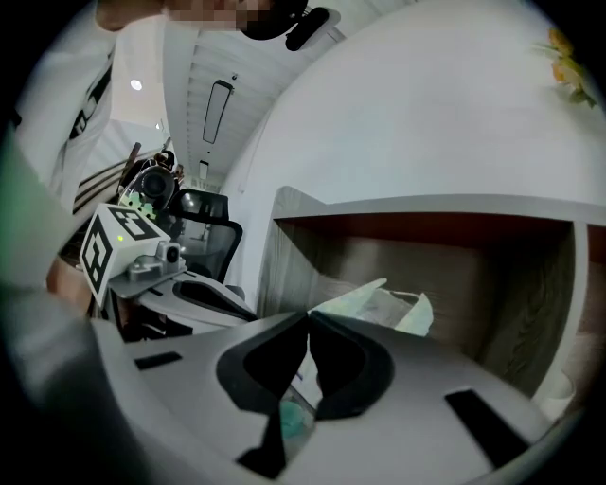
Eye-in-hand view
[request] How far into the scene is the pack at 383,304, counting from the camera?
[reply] Approximately 19.0 cm.
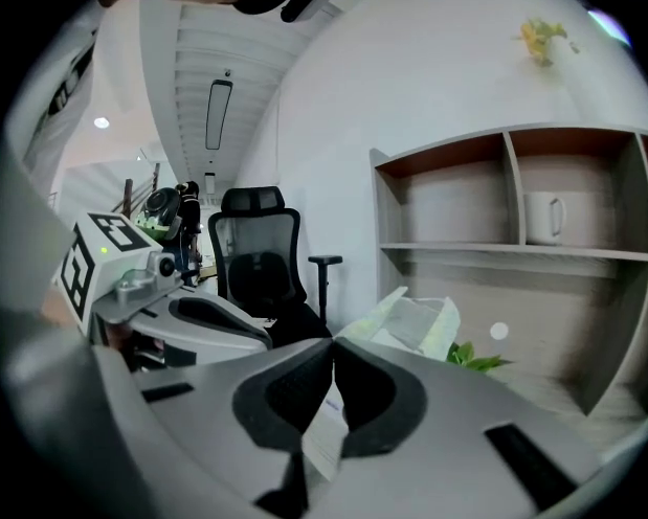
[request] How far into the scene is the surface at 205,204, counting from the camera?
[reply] Approximately 408.4 cm.
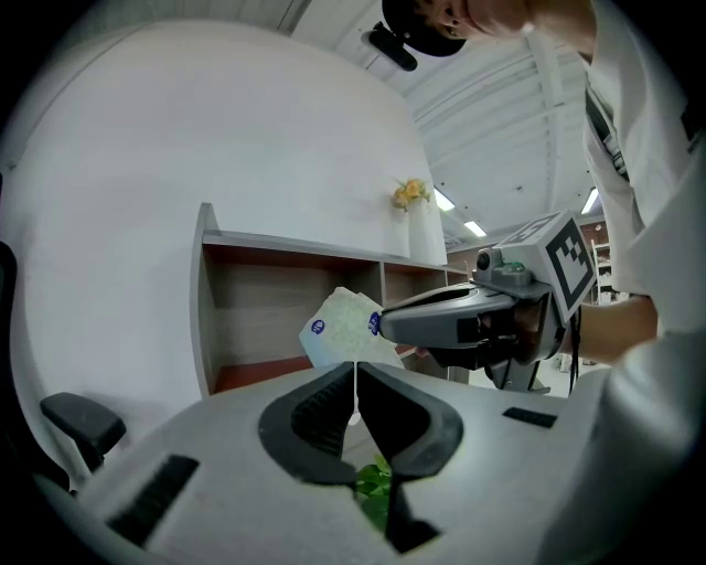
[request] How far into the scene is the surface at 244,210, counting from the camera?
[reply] Approximately 31.0 cm.
